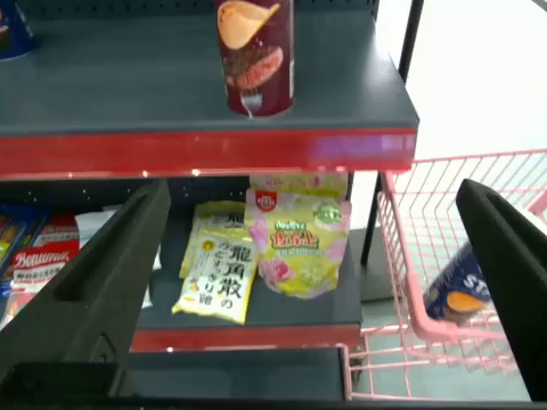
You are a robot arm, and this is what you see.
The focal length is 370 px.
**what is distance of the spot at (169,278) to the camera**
71.8 cm

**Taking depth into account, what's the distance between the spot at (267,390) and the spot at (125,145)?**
81.5 cm

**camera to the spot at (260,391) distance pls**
95.1 cm

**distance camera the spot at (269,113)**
34.2 cm

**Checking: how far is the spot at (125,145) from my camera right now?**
34.6 cm

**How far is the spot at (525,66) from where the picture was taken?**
234.1 cm

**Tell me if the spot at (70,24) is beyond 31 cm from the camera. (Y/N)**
Y

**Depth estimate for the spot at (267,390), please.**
95.3 cm

